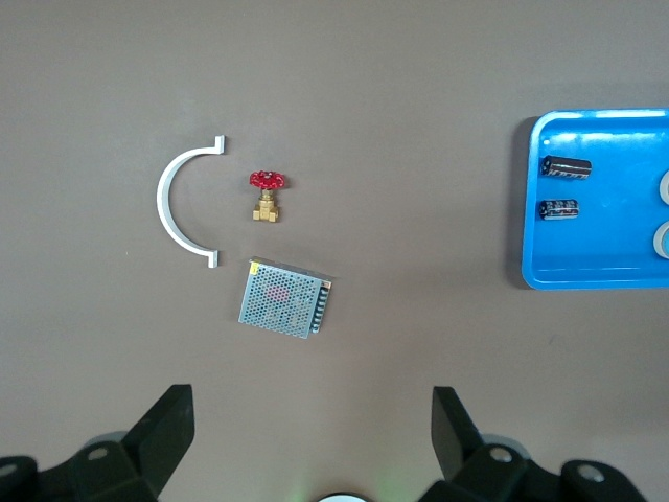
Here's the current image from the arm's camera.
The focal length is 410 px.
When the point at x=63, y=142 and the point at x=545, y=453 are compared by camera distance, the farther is the point at x=545, y=453.
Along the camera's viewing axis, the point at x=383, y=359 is 675 mm out.
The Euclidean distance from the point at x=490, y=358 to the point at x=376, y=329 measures 198 mm.
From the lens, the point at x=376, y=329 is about 666 mm away.
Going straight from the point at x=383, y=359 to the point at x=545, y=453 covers 341 mm.
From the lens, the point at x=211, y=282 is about 652 mm away.
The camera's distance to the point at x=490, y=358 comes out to 674 mm.
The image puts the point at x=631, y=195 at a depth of 620 mm.
